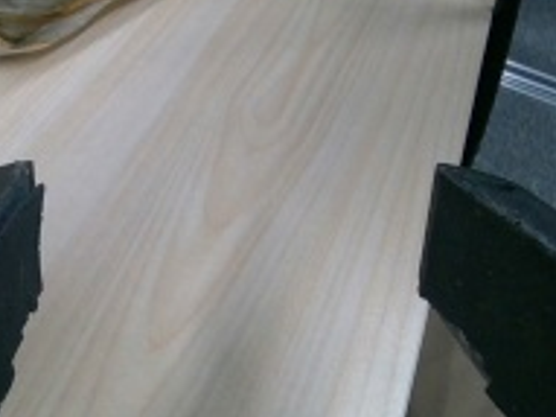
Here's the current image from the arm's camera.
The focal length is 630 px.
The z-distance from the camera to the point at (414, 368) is 19.1 cm.
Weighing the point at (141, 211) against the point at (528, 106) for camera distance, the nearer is the point at (141, 211).
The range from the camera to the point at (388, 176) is 23.1 cm.
